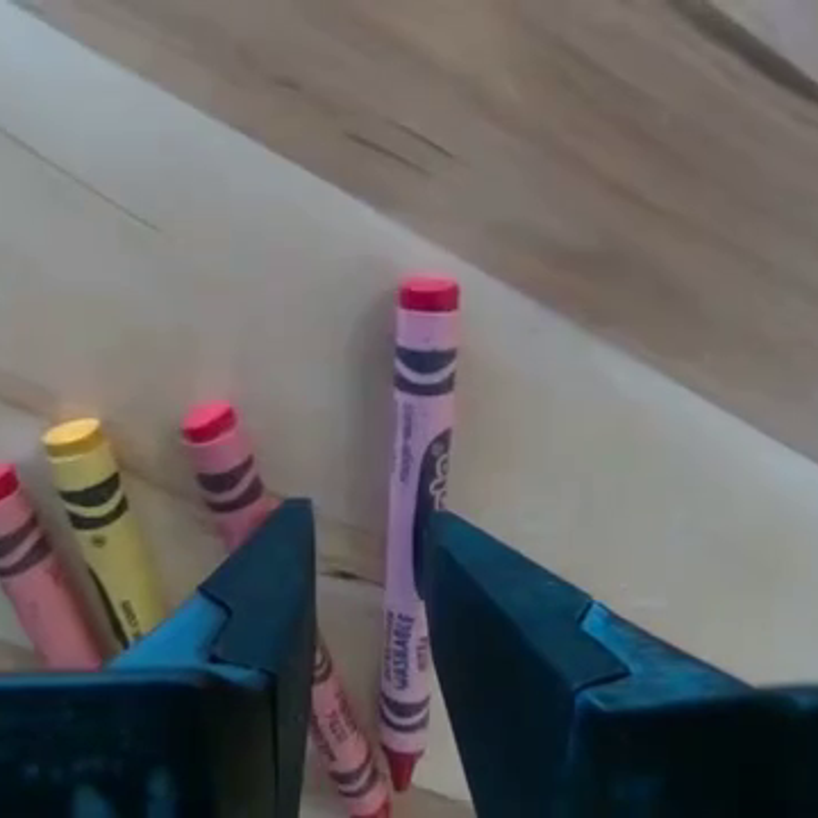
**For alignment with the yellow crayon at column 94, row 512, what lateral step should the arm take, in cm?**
left by 4.2

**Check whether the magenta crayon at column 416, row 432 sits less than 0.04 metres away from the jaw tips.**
yes

